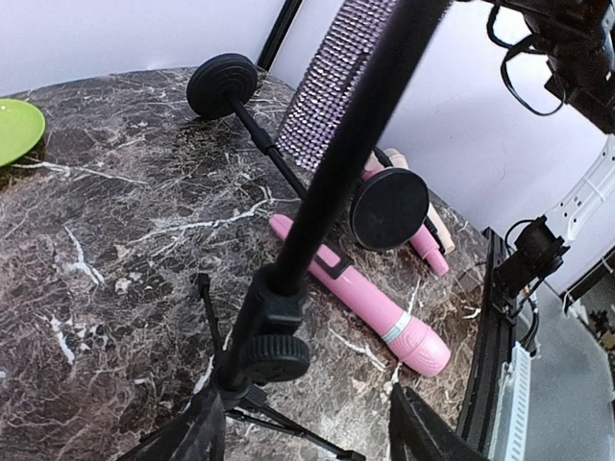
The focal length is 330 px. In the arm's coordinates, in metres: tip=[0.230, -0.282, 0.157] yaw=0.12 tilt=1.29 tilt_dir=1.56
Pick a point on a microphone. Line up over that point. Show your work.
Microphone: at (413, 341)
Spot straight below the gripper: (214, 459)
Offset right in the image ≈ 0.164 m
Offset up in the image ≈ 0.113 m
Image right, in the arm's axes = (cos(yaw), sin(yaw)) = (cos(0.12), sin(0.12)) = (0.993, 0.120)
Image up, in the arm's axes = (-sin(yaw), cos(yaw)) = (-0.120, 0.993)
Move = offset right × image right + offset up × image up = 0.164 × (0.993, 0.120) + 0.113 × (-0.120, 0.993) = (0.149, 0.132) m
Target = tip + move = (0.230, -0.282) + (0.149, 0.132) = (0.379, -0.150) m
Distance to move = √(0.149² + 0.132²) = 0.199 m
Lined up before moving (within 0.02 m)? 0.199 ≥ 0.02, so no
